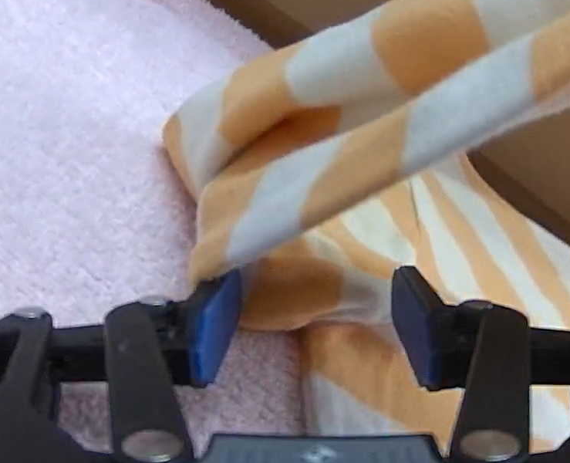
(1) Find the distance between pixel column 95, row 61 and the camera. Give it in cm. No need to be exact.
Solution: 21 cm
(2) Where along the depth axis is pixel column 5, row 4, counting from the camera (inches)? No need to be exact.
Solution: 8 in
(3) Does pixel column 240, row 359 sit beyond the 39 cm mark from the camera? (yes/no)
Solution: no
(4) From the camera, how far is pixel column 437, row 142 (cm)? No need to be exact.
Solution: 10 cm
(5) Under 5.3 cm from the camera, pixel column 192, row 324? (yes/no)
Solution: no
